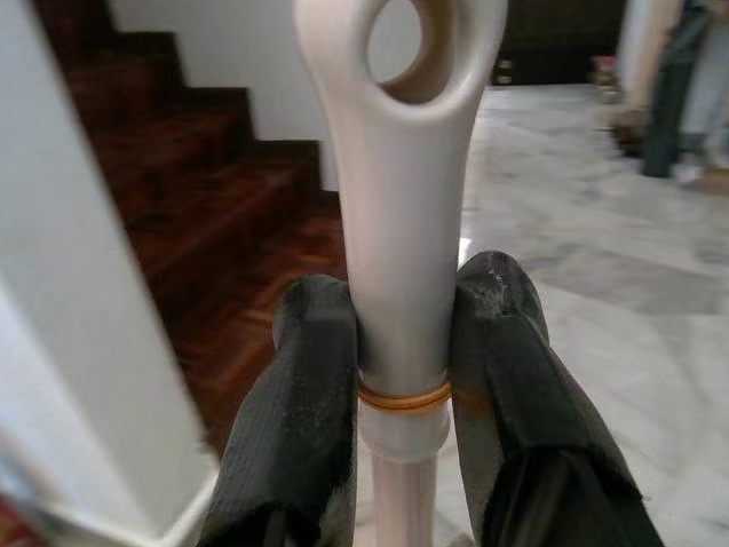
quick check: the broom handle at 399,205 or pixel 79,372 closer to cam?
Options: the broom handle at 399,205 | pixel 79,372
the broom handle at 399,205

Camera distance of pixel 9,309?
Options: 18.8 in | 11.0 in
18.8 in

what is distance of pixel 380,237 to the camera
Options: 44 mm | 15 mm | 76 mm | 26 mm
76 mm

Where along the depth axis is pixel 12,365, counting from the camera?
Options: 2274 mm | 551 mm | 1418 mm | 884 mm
551 mm

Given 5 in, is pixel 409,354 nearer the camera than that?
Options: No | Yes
Yes

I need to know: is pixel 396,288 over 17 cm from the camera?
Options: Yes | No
No

